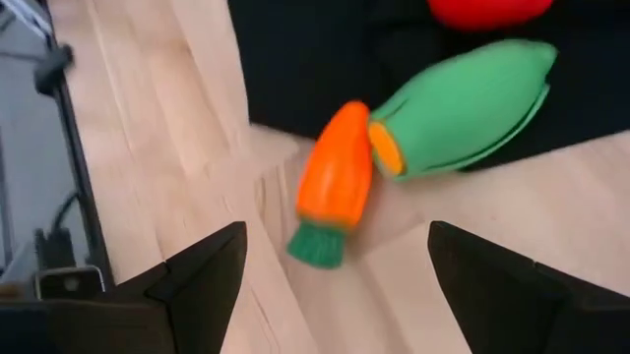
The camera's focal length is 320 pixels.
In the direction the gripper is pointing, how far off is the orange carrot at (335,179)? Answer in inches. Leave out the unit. 2.2
